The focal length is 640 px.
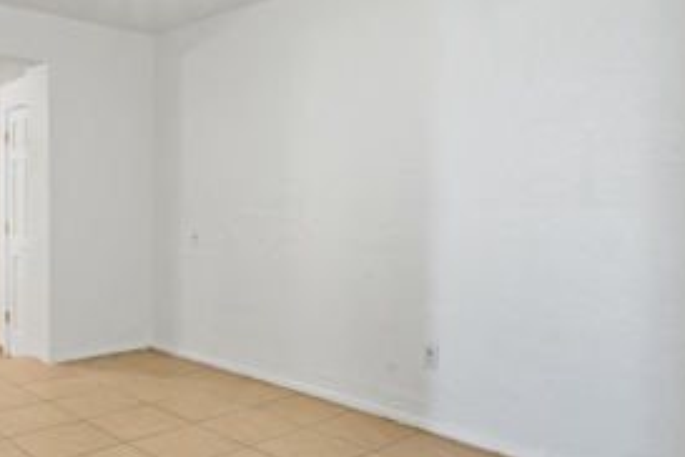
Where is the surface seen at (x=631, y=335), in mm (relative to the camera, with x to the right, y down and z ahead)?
(1217, 456, 3180)

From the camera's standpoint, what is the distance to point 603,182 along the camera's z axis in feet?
10.6

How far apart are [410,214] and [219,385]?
5.91 feet

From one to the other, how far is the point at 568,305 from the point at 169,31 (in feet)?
12.0

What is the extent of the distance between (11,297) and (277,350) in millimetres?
2414

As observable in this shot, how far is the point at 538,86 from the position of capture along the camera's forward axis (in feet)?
11.1

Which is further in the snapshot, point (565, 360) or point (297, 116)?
point (297, 116)

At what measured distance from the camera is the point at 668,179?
3.07 metres

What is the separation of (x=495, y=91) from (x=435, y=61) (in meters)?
0.39

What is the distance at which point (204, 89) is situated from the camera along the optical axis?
4901mm

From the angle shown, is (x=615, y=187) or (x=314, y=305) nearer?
(x=615, y=187)

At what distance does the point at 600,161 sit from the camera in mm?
3225

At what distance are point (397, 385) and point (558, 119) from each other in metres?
1.71

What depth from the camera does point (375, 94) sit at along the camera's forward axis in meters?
3.94

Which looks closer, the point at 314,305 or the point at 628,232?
the point at 628,232

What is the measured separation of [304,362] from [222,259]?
1038 mm

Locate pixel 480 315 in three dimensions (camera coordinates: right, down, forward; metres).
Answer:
(0.67, 0.44, 3.61)

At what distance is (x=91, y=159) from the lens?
4903 millimetres

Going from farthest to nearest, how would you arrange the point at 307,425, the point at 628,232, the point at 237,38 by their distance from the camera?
1. the point at 237,38
2. the point at 307,425
3. the point at 628,232

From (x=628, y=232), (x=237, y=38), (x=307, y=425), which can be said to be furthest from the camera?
(x=237, y=38)

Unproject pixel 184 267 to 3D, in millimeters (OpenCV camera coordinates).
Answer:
(-1320, 314, 5140)

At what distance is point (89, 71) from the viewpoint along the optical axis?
4.84 meters

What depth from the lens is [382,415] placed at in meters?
3.98
